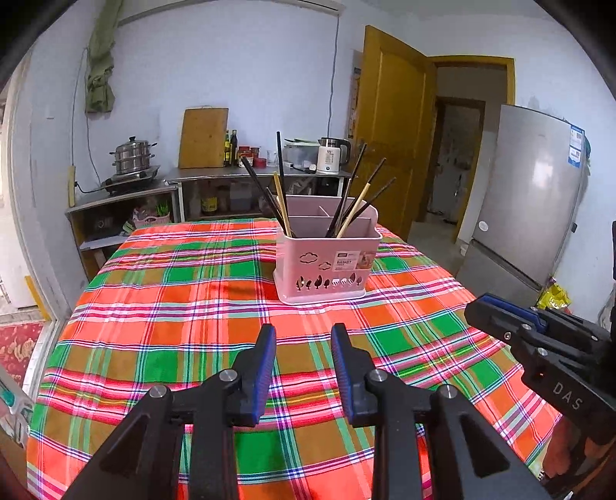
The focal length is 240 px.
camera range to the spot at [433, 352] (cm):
29
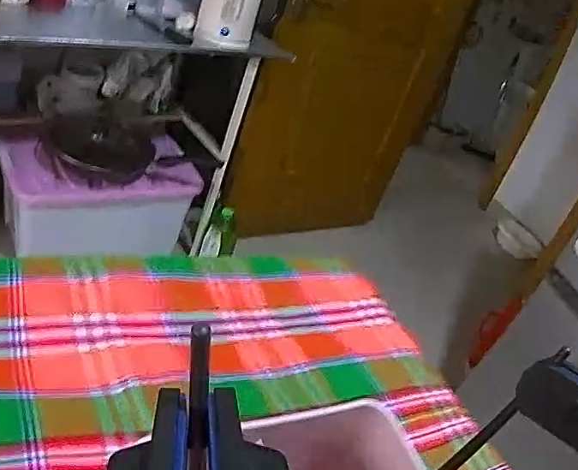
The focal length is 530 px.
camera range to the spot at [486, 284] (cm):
231
